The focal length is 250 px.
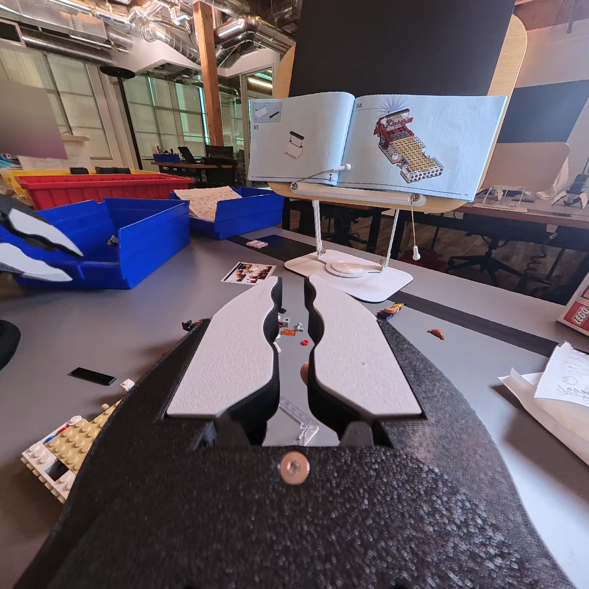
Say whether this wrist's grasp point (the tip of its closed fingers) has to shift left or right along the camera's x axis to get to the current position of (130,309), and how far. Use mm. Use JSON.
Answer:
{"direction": "left", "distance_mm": 239}

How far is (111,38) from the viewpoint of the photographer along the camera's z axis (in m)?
4.516

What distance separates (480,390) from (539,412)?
1.73 inches

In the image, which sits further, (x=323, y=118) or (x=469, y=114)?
(x=323, y=118)

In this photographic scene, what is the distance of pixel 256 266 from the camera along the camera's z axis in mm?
518

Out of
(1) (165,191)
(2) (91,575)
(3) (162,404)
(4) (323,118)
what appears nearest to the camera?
(2) (91,575)

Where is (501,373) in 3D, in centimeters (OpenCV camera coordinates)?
(22.8, 8.7, 27.3)

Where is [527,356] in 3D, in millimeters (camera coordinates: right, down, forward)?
(281, 75, 298)

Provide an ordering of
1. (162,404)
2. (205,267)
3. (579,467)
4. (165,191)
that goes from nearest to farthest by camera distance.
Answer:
(162,404) → (579,467) → (205,267) → (165,191)

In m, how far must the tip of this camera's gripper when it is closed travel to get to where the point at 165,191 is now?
0.844

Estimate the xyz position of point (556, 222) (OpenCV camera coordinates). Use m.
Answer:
(1.178, -0.324, 1.109)

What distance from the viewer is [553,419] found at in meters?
0.211

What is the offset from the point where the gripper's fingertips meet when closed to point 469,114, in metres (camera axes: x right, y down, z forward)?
(0.223, -0.222, 0.171)

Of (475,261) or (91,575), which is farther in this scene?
(475,261)

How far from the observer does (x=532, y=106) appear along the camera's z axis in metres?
1.089

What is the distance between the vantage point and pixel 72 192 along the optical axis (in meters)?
0.640

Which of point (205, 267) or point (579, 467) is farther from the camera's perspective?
point (205, 267)

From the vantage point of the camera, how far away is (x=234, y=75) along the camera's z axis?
4.961 m

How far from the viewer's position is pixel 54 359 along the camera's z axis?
0.889ft

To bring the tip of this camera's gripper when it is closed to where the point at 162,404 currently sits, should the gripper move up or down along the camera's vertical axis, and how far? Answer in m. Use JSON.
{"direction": "down", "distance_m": 0.037}

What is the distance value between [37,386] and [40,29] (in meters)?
7.465

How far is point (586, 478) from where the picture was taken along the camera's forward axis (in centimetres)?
18.4

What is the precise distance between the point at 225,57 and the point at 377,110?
589.0 cm

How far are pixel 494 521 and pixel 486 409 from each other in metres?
0.245

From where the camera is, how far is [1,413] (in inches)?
8.40

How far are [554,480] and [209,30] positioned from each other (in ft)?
17.607

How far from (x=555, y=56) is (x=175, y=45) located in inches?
244.78
